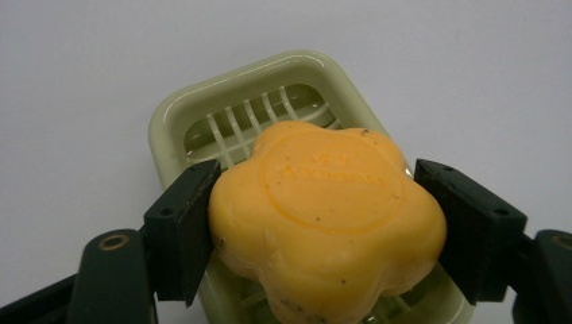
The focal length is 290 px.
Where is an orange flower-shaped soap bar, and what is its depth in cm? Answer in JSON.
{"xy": [328, 228], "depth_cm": 6.4}
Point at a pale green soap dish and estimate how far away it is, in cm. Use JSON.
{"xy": [209, 119], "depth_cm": 12.9}
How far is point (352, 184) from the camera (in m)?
0.072
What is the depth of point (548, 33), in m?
0.179
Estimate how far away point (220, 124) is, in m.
0.132
